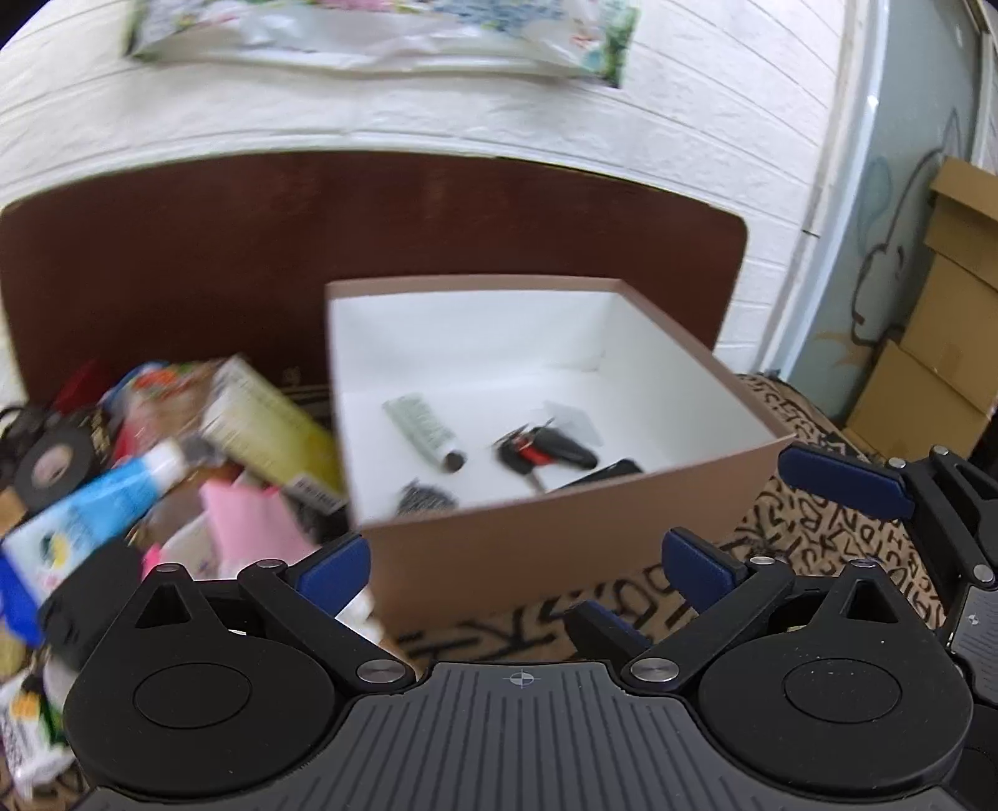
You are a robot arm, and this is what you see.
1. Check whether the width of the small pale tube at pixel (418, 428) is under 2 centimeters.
nope
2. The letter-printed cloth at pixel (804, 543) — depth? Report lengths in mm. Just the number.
384
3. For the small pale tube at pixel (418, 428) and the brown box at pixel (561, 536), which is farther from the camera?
small pale tube
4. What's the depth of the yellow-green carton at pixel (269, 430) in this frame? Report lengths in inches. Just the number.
11.0
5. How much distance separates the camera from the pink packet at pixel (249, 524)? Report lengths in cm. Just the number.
24.0
